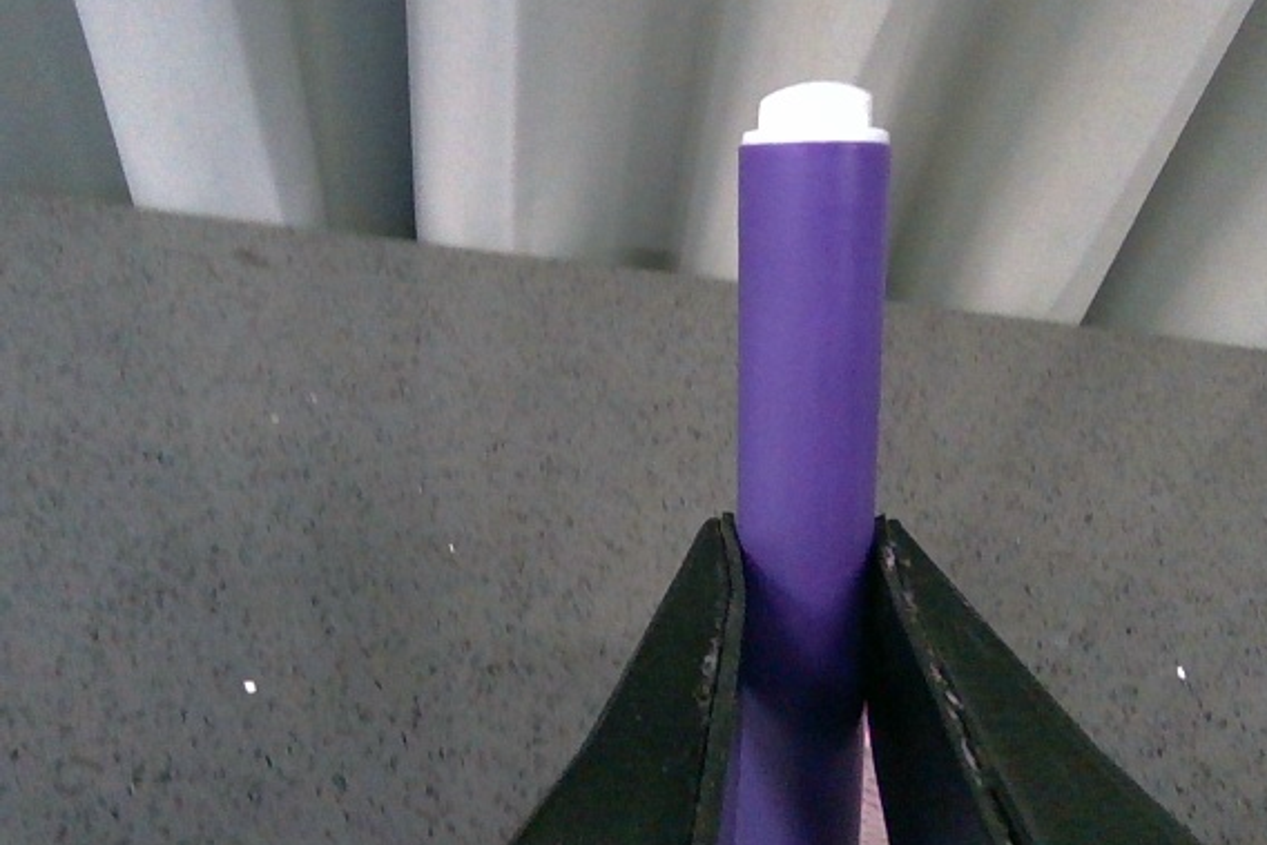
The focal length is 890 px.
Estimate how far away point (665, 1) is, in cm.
36.3
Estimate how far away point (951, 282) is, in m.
0.434
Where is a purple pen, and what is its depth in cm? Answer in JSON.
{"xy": [815, 159], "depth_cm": 8.3}
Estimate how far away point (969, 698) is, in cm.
7.1
